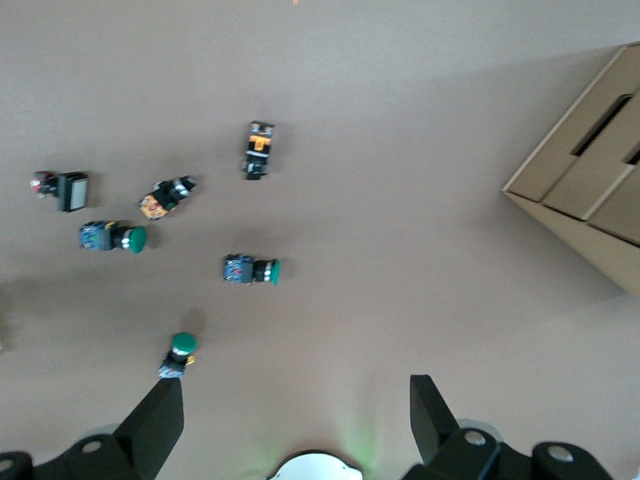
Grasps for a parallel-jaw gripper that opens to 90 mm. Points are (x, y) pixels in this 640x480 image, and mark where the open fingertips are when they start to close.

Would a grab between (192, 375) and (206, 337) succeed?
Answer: No

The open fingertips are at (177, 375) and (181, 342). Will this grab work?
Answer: No

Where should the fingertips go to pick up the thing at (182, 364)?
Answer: [[166, 345], [201, 358]]

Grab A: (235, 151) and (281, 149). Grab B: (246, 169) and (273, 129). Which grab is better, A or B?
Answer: A

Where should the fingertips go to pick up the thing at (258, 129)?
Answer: [[241, 147], [277, 155]]

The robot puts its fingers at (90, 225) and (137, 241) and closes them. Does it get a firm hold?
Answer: No

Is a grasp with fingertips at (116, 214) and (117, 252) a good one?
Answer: Yes

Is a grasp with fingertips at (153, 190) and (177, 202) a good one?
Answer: No

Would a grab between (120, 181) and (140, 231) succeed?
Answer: No

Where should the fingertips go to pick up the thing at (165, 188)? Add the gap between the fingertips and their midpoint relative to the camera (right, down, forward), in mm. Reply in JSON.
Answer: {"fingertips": [[153, 176], [184, 208]], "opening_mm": 59, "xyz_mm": [-211, -67, 533]}

